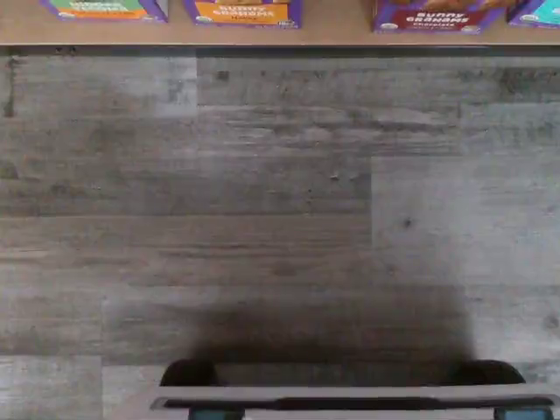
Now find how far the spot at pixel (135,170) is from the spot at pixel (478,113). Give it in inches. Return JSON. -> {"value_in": 19.5}
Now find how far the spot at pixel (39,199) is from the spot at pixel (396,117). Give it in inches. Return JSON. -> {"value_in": 20.6}
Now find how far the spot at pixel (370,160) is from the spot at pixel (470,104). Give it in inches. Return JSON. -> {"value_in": 6.3}
